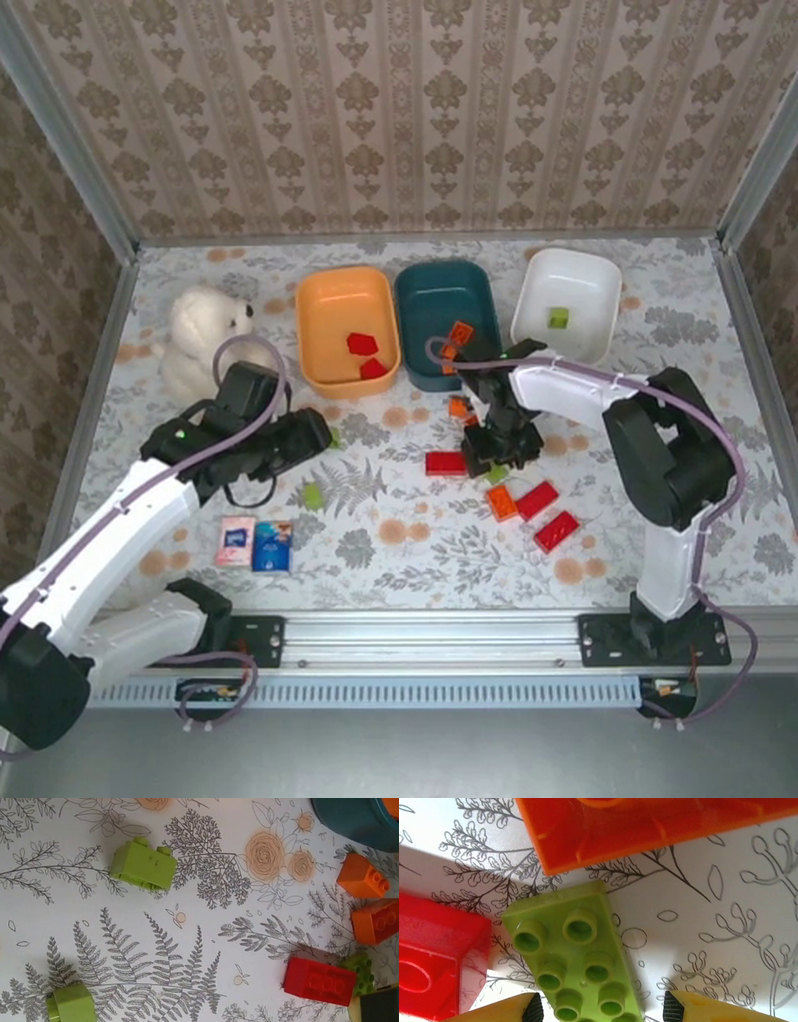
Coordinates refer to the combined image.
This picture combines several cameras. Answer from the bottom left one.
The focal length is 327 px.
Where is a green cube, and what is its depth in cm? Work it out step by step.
Pixel: (74, 1013)
Edge pixels: (48, 1020), (95, 1012)
Size in the image = √((95 - 48)² + (1020 - 1012)²) = 48 px
Physical size ≈ 2.6 cm
Depth = focal length × physical size / size in the image = 327 × 2.6 / 48 = 17.7 cm
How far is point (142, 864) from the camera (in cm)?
19.1
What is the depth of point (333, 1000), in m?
0.285
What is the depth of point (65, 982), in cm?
20.7
